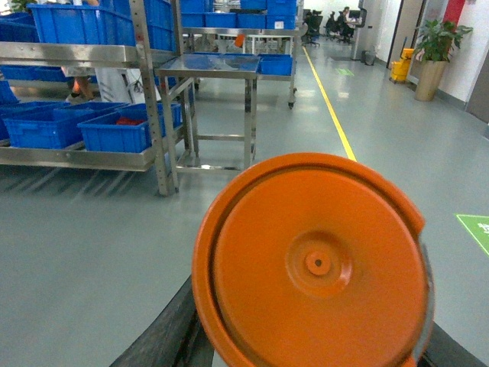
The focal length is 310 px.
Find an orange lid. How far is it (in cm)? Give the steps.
Position in the image: (309, 277)
Edge pixels: (193, 260), (422, 260)
Apparent span = 422 - 193 = 229 px
Real span ≈ 4.9 cm
Distance = focal length · real span / apparent span = 310 · 4.9 / 229 = 6.6 cm
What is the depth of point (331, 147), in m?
2.814
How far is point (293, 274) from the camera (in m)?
0.067
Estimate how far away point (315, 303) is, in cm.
6.7
